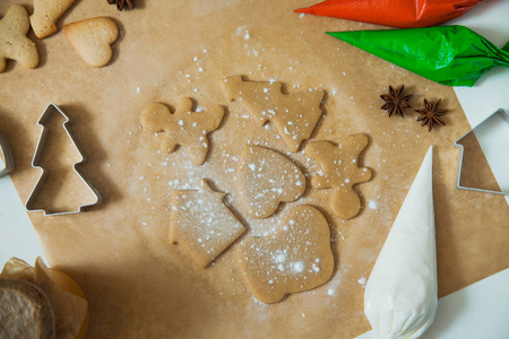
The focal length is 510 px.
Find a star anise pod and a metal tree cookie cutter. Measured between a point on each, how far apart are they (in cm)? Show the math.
Star anise pod: pixel (395, 101), depth ≈ 39.2 cm
Metal tree cookie cutter: pixel (45, 172), depth ≈ 39.3 cm
Difference across the image ≈ 27.7 cm
Depth difference = 39.3 − 39.2 = 0.1 cm
Total distance = √(difference across the image² + depth difference²) = √(27.7² + 0.1²) = 27.7 cm
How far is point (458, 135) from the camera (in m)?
0.40
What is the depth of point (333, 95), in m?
0.40
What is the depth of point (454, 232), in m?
0.40
